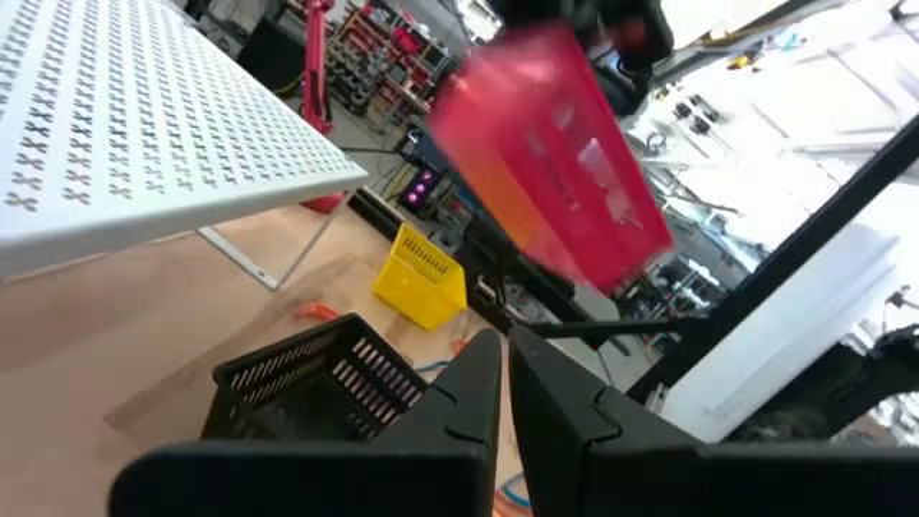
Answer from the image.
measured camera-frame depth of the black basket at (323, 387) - 36.2 centimetres
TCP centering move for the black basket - 12.0 centimetres to the left, 15.9 centimetres down
